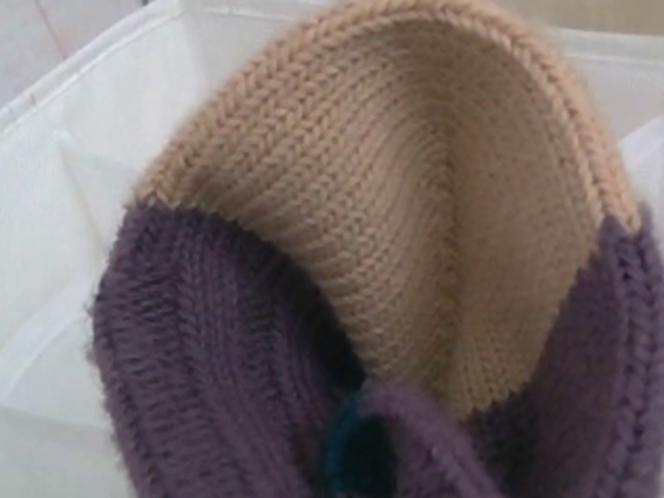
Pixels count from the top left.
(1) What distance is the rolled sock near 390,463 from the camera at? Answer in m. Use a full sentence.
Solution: The rolled sock near 390,463 sits 0.076 meters from the camera.
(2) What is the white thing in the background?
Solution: It looks like a white fabric storage box.
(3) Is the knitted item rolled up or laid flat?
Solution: Rolled up
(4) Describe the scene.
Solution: A bundled knitted item, probably a rolled sock, fills most of the view, with tan and purple sections and a bit of teal near the bottom. Behind it is a white, fabric-like container with a raised rim.
